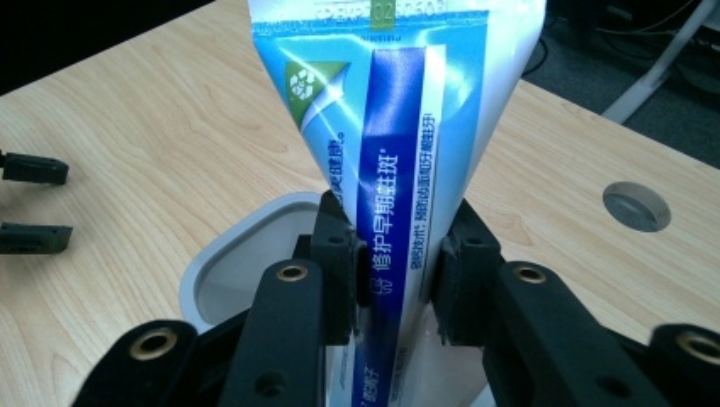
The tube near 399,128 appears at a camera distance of 0.075 m.
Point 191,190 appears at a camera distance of 0.313 m.
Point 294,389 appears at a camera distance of 0.046 m.
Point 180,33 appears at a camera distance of 0.453 m.
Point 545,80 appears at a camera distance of 1.402 m.
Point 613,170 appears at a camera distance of 0.314 m.
